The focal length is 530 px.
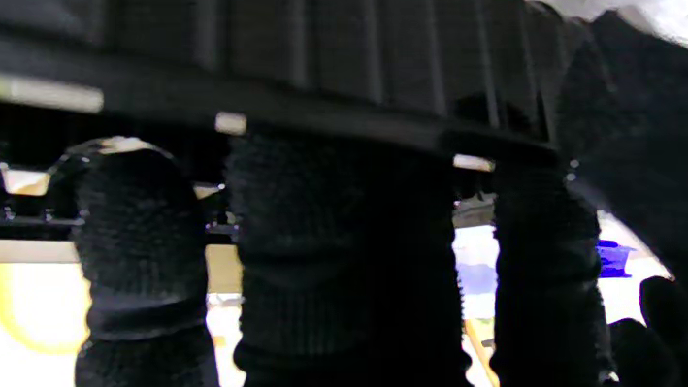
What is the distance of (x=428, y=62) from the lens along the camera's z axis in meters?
0.086

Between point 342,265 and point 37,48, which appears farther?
point 342,265

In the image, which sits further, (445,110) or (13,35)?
(445,110)

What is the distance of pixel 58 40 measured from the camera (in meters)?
0.061

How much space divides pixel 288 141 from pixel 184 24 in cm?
2.2

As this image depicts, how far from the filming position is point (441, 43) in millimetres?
87

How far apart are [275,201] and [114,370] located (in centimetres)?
5.4

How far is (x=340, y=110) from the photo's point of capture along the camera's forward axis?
77 millimetres

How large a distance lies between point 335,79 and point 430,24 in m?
0.021

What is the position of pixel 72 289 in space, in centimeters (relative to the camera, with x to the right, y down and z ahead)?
(-22.1, 7.9, 44.6)

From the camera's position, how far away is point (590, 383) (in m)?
0.104

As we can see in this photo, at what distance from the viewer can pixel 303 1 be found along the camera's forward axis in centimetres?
7.6

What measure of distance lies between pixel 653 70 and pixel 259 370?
7.7 cm

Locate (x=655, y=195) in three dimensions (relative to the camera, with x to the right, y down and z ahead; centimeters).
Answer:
(3.9, 0.0, 6.3)

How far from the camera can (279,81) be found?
0.240 feet

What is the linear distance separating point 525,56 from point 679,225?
4.8 cm

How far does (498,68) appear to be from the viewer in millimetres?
93

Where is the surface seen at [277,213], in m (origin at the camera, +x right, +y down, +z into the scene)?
(-0.010, 0.003, 0.081)

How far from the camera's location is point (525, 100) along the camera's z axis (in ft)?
0.316

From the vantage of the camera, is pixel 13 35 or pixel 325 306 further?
pixel 325 306
